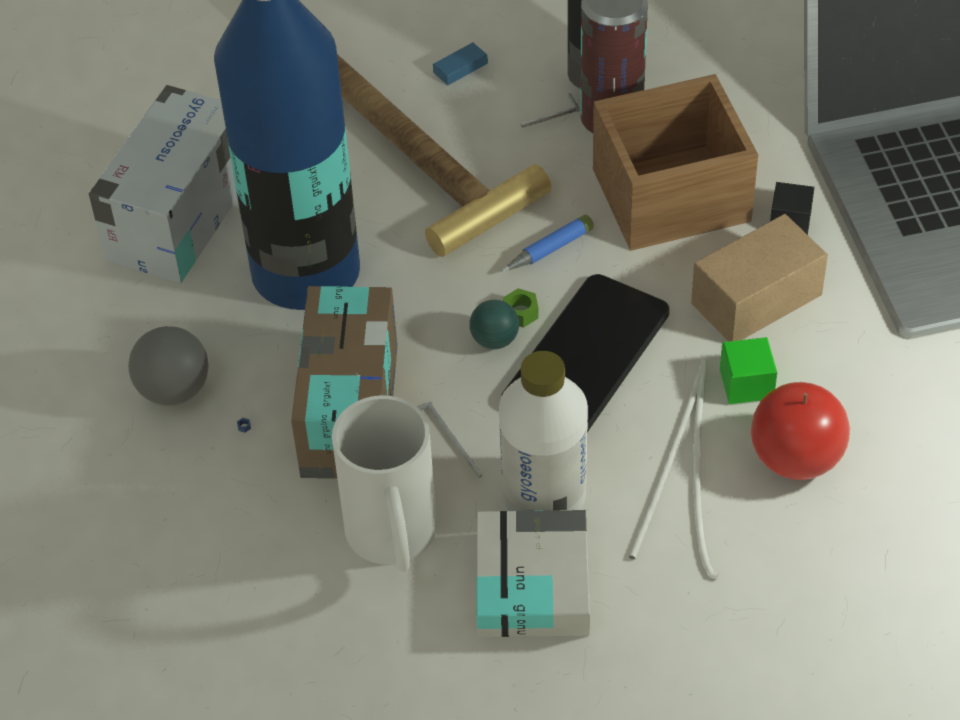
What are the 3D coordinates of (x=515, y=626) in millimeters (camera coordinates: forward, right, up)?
(1474, 25, -184)

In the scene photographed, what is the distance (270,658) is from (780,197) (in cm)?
55.6

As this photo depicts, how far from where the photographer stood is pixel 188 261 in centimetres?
170.1

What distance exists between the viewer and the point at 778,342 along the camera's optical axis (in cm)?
164.5

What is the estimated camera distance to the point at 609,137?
1685 mm

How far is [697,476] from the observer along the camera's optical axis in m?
1.561

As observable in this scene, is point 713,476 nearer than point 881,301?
Yes

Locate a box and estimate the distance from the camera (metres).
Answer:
[166,186], 1.659 metres

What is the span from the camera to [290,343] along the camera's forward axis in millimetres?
1659

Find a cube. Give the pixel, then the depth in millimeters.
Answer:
[793, 203], 1694 millimeters

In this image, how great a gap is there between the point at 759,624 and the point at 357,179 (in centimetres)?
52.9

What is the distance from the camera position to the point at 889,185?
172.9cm

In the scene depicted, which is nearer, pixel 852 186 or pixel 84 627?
pixel 84 627

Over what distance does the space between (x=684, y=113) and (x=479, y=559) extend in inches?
17.80

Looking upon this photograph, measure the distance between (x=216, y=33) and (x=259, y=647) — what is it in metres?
0.637

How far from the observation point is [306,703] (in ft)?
4.780

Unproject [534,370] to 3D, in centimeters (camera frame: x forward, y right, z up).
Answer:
(144.8, 3.7, -0.7)

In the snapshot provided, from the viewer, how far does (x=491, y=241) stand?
172.0 centimetres

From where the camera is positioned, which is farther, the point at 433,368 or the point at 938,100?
the point at 938,100
